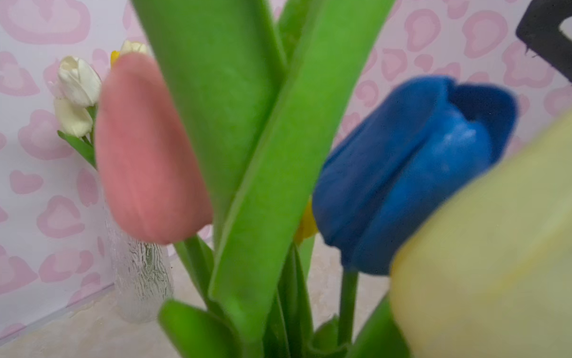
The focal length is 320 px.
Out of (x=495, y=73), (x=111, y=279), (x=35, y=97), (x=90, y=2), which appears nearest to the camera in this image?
(x=35, y=97)

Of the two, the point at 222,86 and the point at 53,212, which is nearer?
the point at 222,86

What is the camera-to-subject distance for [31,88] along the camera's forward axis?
14.61 inches

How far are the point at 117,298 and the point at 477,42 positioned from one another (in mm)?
750

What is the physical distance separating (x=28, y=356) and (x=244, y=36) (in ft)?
1.626

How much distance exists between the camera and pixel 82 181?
43.8 centimetres

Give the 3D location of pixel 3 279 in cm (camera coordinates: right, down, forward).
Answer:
(-38.5, 12.7, 37.9)

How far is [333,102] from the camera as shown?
0.063 m

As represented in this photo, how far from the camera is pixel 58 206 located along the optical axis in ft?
1.369

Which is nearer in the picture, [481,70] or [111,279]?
[111,279]

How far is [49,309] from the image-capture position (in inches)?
17.01

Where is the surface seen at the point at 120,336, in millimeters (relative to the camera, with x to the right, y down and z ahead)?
(-226, 201, 394)

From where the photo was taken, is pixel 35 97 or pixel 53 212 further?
pixel 53 212

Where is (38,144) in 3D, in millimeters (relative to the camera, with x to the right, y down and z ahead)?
(-327, -42, 386)

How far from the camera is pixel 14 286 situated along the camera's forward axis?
39.1 centimetres

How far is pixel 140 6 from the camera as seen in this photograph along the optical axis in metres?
0.053

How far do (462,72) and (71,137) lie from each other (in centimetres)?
69.2

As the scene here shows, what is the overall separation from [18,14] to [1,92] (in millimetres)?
87

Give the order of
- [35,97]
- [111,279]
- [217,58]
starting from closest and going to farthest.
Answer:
[217,58]
[35,97]
[111,279]

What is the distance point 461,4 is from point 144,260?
2.301 feet

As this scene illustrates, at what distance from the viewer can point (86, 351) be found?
0.368m

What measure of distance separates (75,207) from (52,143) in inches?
3.61

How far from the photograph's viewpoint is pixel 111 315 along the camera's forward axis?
42.3cm
